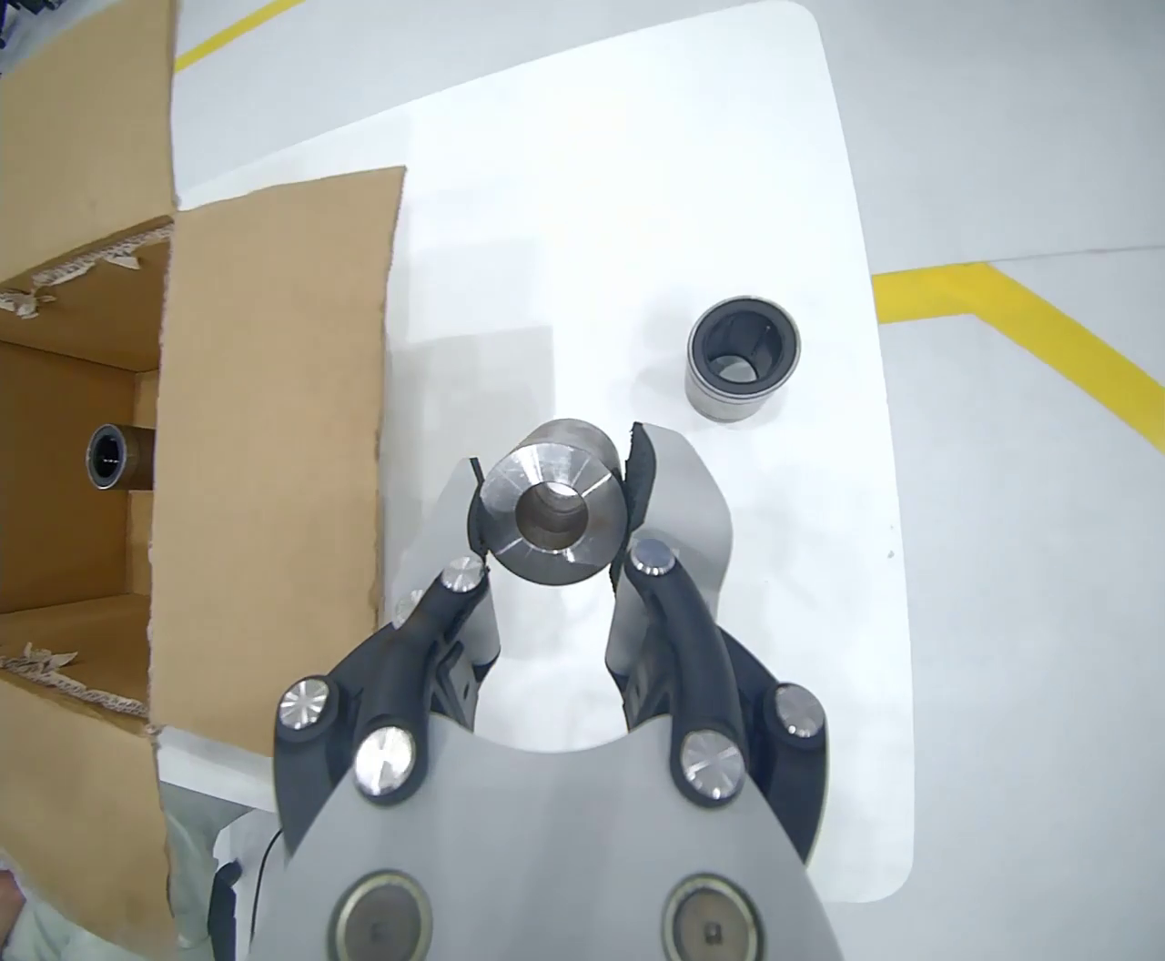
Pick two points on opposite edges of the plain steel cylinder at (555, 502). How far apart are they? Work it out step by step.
True span: about 3.4 cm
Edge pixels: (483, 513), (622, 493)
Span in pixels = sqrt((622 - 483)^2 + (513 - 493)^2) = 140 px
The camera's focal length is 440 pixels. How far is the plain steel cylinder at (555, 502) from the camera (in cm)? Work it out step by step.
Depth = focal length * true span / span in pixels = 440 * 3.4 / 140 = 10.7 cm
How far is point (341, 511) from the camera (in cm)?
14.9
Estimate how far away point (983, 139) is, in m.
0.755
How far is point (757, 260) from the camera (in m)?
0.269
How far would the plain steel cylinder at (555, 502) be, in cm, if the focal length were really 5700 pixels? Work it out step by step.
Depth = focal length * true span / span in pixels = 5700 * 3.4 / 140 = 138.4 cm
